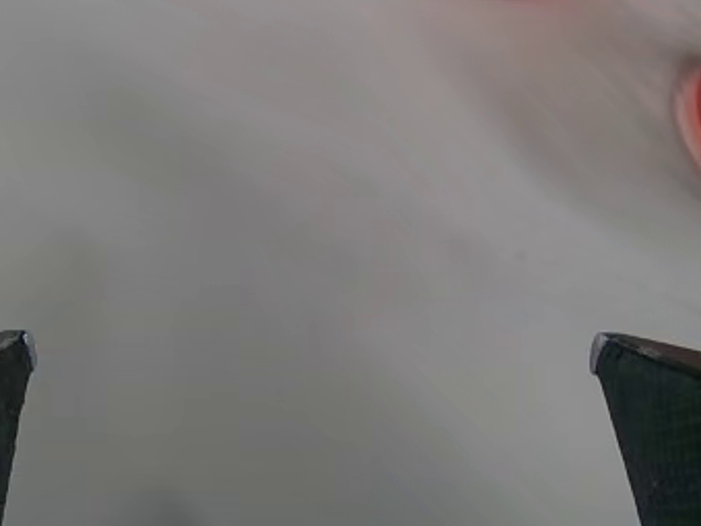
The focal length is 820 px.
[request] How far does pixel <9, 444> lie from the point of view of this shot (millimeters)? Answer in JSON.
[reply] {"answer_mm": 87}
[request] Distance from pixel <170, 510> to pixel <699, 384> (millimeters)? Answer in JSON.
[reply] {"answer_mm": 79}
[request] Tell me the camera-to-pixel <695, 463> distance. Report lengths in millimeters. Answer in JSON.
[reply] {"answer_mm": 84}
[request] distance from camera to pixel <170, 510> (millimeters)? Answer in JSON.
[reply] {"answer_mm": 124}
